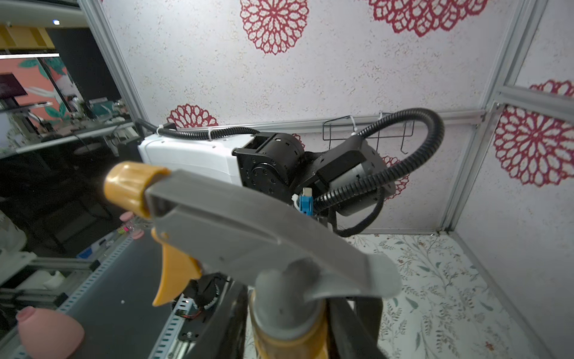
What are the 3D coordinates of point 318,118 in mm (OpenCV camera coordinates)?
(104, -162, 610)

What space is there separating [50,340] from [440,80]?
1112 millimetres

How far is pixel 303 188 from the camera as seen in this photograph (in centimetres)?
19.9

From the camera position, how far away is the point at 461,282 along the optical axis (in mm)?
543

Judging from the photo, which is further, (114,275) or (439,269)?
(114,275)

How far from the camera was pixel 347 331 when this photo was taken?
63mm

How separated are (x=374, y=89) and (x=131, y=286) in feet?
3.039

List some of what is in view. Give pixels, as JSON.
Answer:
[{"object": "spray nozzle", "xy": [248, 229]}]

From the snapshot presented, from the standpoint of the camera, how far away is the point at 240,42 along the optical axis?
1.775ft

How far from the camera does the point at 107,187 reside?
0.076 m

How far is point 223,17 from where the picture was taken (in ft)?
1.704

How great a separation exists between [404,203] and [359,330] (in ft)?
2.531

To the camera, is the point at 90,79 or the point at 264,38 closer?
the point at 264,38

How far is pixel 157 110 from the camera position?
668 millimetres

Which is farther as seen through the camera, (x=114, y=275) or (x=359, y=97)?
(x=114, y=275)

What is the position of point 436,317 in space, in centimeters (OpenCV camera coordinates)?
(36.4, 31.8, 48.2)

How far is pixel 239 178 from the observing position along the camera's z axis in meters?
0.239

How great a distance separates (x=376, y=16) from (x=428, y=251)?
0.639 metres
